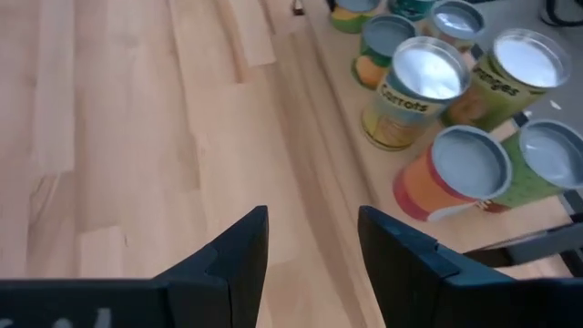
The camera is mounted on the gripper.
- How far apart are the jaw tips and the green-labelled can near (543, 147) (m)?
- 0.259 metres
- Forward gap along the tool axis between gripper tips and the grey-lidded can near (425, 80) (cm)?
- 17.0 centimetres
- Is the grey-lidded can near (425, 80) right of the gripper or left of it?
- right
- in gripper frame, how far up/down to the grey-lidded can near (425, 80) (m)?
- up 0.035 metres
